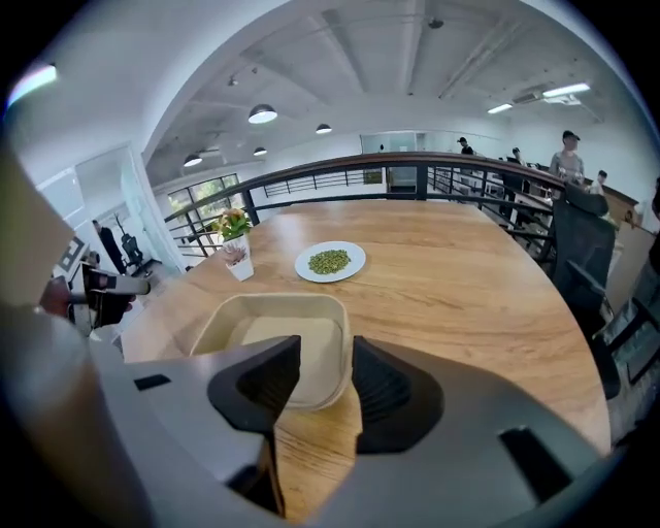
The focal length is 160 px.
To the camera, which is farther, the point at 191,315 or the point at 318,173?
the point at 318,173

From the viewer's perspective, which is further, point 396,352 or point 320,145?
point 320,145

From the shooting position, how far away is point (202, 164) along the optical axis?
3647mm

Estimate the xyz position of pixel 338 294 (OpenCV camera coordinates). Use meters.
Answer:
(0.014, 0.058, 0.261)

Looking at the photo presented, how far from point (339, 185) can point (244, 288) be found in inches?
258.75

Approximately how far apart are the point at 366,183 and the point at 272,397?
255.23 inches

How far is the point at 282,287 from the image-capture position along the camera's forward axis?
29.8 cm

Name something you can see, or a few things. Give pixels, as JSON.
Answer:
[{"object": "empty container", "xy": [322, 332]}]

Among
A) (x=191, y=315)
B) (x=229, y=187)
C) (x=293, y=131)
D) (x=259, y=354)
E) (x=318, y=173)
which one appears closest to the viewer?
(x=259, y=354)

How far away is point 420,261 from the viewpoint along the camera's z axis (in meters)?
0.301

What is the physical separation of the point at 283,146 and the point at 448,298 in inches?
282.02

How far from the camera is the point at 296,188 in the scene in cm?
652.1

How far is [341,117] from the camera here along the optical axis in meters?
4.165

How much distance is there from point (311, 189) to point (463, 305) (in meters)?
7.028

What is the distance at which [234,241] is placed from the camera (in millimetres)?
387

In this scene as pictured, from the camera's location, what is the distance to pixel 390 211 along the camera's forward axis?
57.5 centimetres

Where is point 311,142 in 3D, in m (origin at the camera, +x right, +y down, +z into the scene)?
(-0.729, -4.641, 5.236)

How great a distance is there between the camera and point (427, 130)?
4.007 metres
